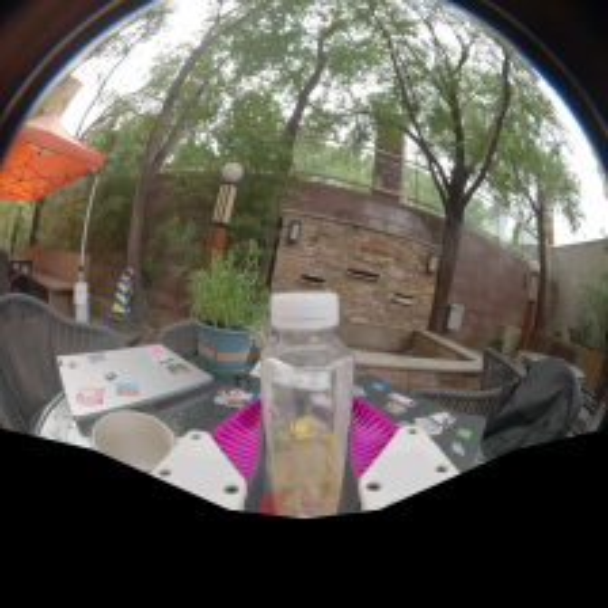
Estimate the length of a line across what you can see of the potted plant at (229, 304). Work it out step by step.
Real size: about 26.5 cm
Endpoints: (220, 255), (242, 370)
Apparent size = sqrt((242 - 220)^2 + (370 - 255)^2) = 117 px
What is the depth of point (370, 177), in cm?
292.5
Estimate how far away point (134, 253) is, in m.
2.36
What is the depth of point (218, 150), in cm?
225.8
